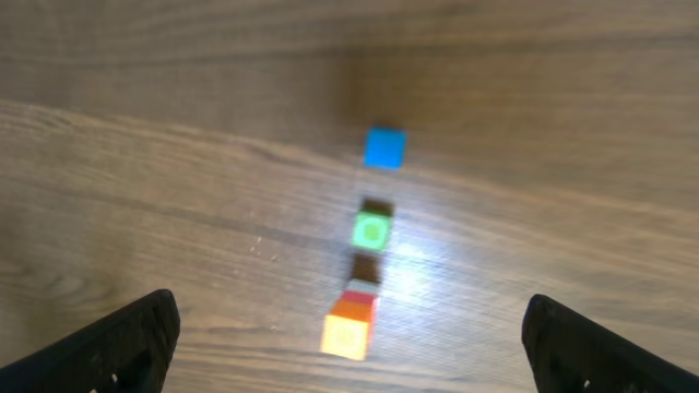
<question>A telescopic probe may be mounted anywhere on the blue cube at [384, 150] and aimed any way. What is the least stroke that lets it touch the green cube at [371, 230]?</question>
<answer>Approx. 1.3 inches</answer>
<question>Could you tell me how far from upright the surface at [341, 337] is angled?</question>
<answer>Approx. 85 degrees</answer>
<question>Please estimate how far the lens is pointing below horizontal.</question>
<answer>Approx. 78 degrees</answer>
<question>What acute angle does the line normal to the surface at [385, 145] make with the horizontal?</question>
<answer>Approx. 88 degrees</answer>
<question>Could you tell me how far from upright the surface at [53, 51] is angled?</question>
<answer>Approx. 90 degrees</answer>
